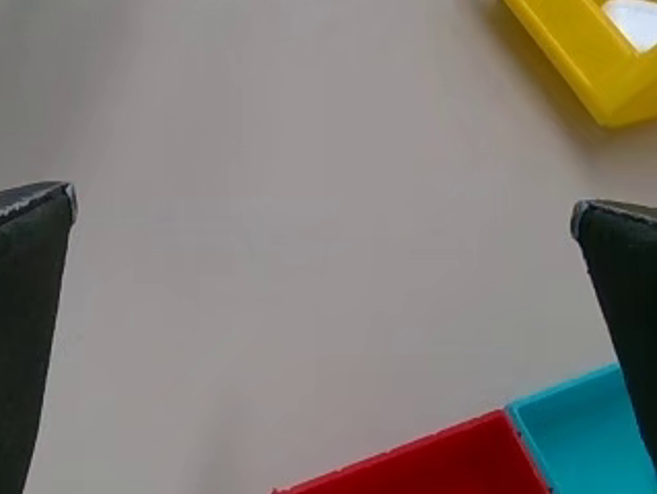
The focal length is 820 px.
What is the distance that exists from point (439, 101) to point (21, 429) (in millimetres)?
268

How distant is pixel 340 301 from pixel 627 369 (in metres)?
0.176

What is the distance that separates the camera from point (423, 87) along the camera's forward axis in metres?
0.328

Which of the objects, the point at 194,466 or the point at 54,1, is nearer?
the point at 194,466

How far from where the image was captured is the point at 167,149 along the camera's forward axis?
28.9 centimetres

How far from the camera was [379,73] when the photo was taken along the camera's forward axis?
1.077 feet

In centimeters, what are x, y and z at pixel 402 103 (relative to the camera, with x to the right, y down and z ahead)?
(2.9, -5.7, 32.1)

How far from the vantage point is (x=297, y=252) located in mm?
276

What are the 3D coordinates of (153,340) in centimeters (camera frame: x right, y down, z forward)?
(-5.4, 2.8, 24.9)

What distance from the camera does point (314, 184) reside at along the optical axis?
0.292 metres

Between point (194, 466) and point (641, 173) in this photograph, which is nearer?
point (194, 466)

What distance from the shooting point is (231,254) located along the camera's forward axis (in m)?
0.271

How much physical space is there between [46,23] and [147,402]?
166mm

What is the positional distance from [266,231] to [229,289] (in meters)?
0.026

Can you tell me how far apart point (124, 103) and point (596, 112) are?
0.176 m

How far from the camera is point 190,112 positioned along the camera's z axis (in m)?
0.300

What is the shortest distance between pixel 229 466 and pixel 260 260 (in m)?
0.069

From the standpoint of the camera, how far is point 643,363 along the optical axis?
0.090 meters

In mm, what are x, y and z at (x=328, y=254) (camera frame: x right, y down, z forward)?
(0, 2, 278)

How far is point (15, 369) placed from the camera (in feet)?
0.250
